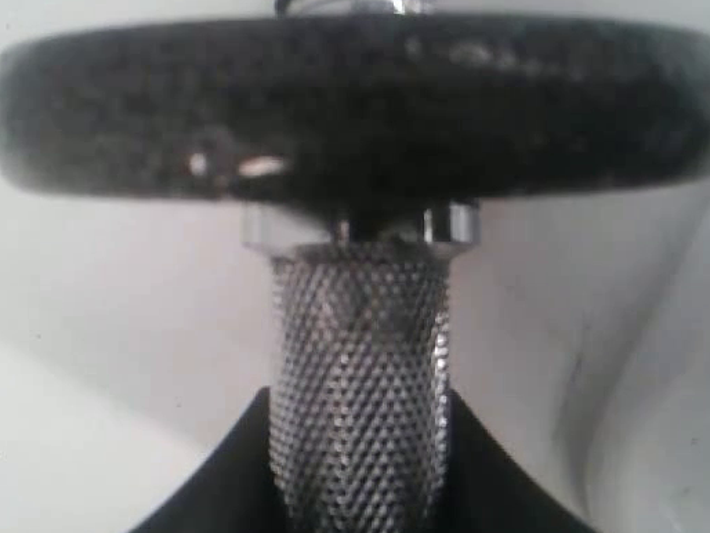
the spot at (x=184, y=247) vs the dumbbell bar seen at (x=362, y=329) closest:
the dumbbell bar seen at (x=362, y=329)
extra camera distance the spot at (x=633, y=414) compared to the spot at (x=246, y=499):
0.072 m
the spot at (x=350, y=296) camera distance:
0.083 m
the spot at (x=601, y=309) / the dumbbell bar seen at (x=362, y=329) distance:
0.087 m
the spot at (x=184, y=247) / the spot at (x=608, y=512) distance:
0.112 m
